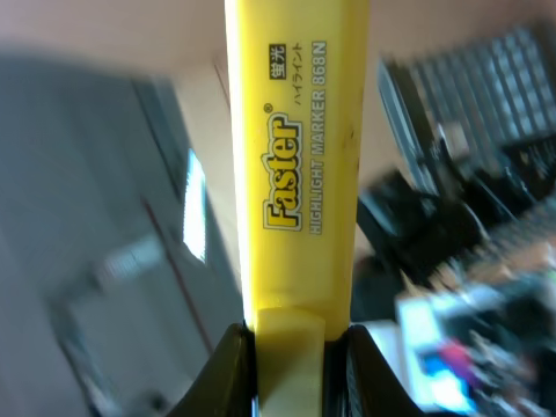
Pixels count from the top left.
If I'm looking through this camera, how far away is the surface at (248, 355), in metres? I'd estimate 0.080 metres.
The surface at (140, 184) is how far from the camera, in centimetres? Maybe 300.7 centimetres.
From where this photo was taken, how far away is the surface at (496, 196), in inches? Depth: 14.5 inches.
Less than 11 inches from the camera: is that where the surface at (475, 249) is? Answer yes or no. No
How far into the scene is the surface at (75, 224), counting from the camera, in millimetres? The surface at (75, 224) sits about 2564 millimetres away.
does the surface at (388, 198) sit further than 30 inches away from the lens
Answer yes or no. No
